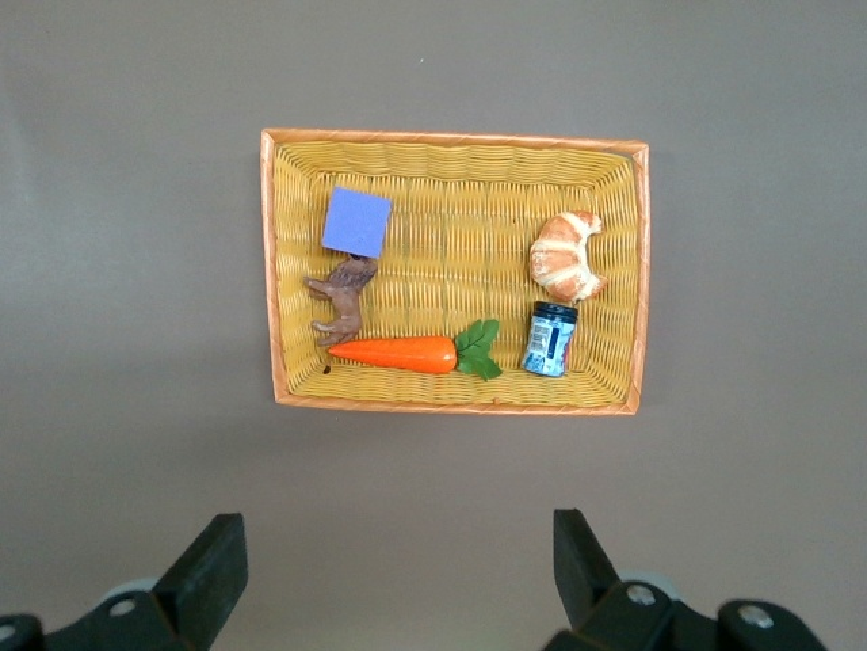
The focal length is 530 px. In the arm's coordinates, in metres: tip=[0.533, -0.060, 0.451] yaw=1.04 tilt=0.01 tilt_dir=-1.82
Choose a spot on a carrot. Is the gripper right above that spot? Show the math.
Carrot: at (435, 353)
Spot straight below the gripper: (427, 333)
Offset right in the image: about 0.009 m
Offset up in the image: about -0.019 m
Image right, in the arm's axes = (cos(yaw), sin(yaw)) = (cos(1.04), sin(1.04)) = (0.506, 0.862)
Image up, in the arm's axes = (-sin(yaw), cos(yaw)) = (-0.862, 0.506)
Move = offset right * image right + offset up * image up = 0.009 * (0.506, 0.862) + (-0.019) * (-0.862, 0.506) = (0.021, -0.002) m
Goal = tip + move = (0.533, -0.060) + (0.021, -0.002) = (0.554, -0.062) m
Distance to move = sqrt(0.021^2 + (-0.002)^2) = 0.021 m
Lined up (within 0.02 m)? 0.021 >= 0.02, so no
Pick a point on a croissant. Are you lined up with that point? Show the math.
Croissant: at (558, 254)
Spot straight below the gripper: (427, 333)
Offset right in the image: about 0.141 m
Offset up in the image: about 0.088 m
Image right, in the arm's axes = (cos(yaw), sin(yaw)) = (cos(1.04), sin(1.04)) = (0.506, 0.862)
Image up, in the arm's axes = (-sin(yaw), cos(yaw)) = (-0.862, 0.506)
Move = offset right * image right + offset up * image up = 0.141 * (0.506, 0.862) + 0.088 * (-0.862, 0.506) = (-0.005, 0.166) m
Goal = tip + move = (0.533, -0.060) + (-0.005, 0.166) = (0.528, 0.106) m
Distance to move = sqrt((-0.005)^2 + 0.166^2) = 0.166 m
Lined up (within 0.02 m)? 0.166 >= 0.02, so no
